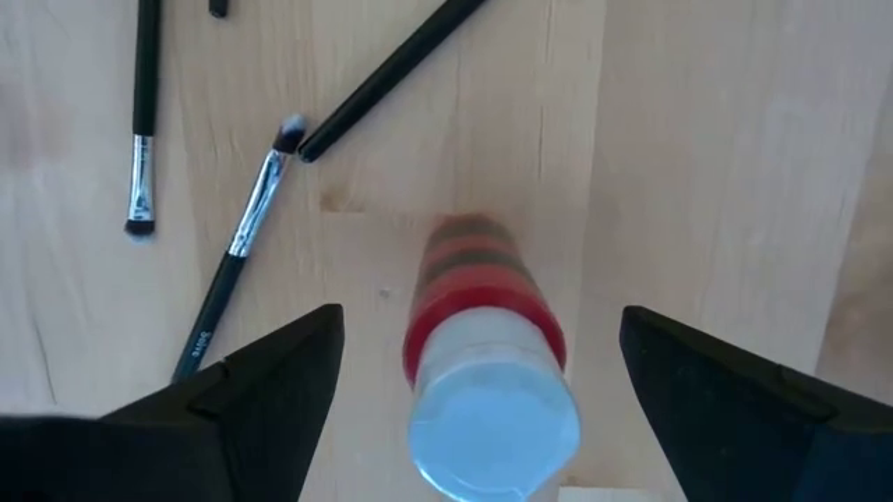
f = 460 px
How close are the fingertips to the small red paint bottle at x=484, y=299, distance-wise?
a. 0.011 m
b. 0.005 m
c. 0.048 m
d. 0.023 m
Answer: d
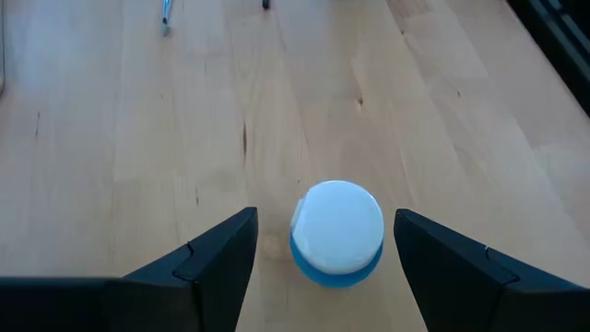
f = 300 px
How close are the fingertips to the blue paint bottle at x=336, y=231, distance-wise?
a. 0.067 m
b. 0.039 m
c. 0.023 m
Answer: c
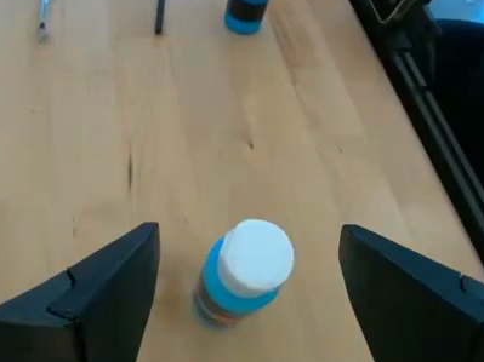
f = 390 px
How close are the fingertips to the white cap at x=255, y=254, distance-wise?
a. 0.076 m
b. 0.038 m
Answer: b
